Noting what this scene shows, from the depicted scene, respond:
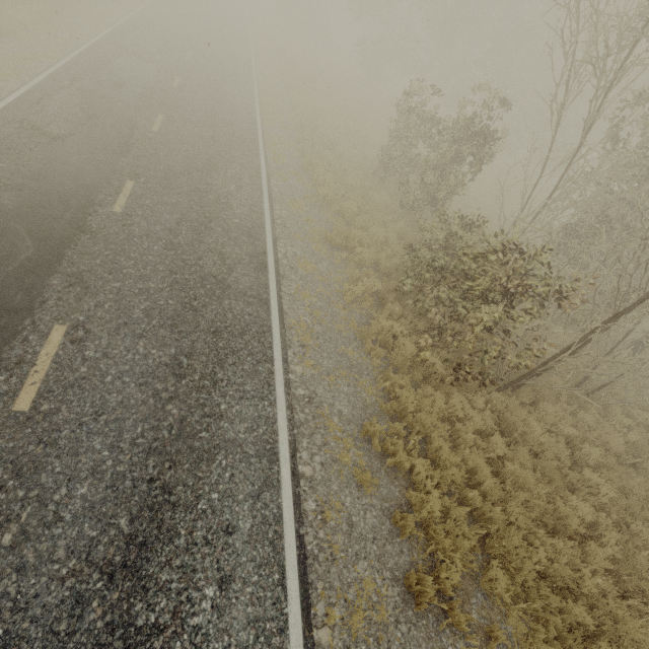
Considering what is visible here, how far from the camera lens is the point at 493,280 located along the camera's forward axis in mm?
7336

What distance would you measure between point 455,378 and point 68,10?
81.3ft

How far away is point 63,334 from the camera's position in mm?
5211

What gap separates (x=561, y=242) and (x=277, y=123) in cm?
1378

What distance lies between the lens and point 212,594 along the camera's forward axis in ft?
12.7

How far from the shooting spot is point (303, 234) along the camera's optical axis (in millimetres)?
10242

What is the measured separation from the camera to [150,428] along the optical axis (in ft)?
15.7

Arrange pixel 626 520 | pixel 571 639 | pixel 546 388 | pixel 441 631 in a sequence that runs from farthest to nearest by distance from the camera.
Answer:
pixel 546 388
pixel 626 520
pixel 571 639
pixel 441 631

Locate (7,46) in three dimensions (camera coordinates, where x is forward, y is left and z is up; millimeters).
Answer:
(11633, 11360, 9979)

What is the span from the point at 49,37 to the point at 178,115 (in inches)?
288

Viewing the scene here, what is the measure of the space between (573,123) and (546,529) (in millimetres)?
28073

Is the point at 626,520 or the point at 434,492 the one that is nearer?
the point at 434,492

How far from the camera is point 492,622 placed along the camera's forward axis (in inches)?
194

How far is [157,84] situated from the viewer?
1337cm

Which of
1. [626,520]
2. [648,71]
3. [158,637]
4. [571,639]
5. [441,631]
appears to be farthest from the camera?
[648,71]

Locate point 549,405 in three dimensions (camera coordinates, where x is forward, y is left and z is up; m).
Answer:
(8.68, -6.01, -2.16)

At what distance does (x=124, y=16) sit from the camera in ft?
61.4

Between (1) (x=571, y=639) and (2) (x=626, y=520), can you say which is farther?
(2) (x=626, y=520)

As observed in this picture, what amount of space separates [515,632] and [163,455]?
19.3 feet

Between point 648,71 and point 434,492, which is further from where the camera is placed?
point 648,71

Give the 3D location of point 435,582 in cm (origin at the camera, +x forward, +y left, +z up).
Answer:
(497, -170, -395)

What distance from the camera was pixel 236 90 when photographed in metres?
16.7

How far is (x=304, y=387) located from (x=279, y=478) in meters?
1.85
